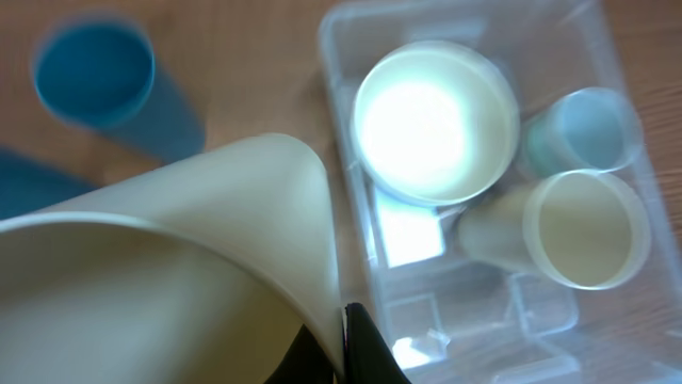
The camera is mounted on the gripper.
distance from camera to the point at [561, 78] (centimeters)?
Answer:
37.9 centimeters
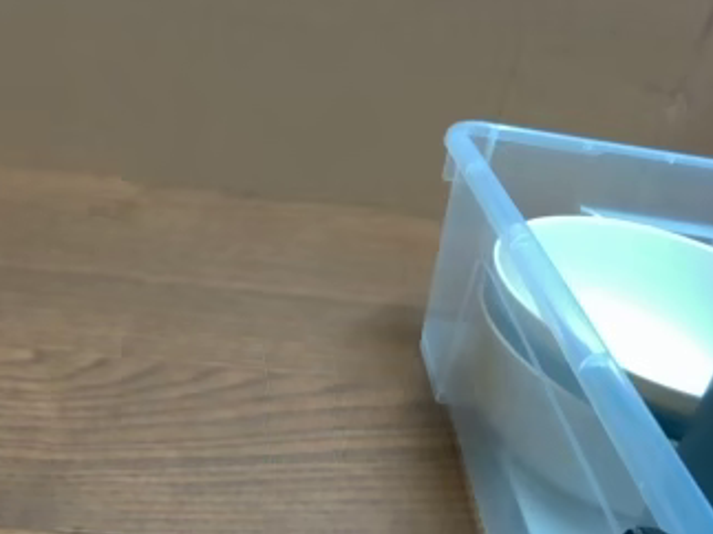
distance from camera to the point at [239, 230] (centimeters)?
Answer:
55.0 centimeters
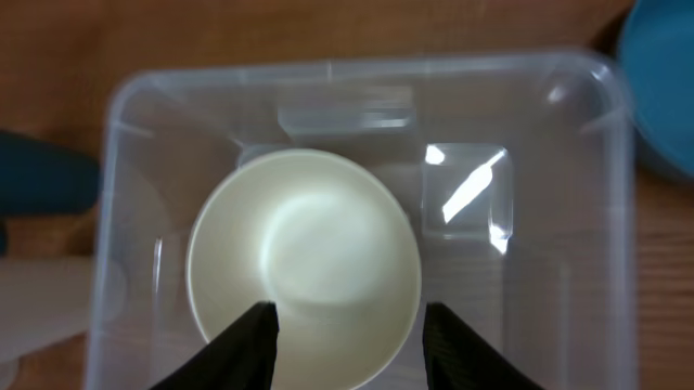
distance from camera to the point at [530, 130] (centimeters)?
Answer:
24.3 centimeters
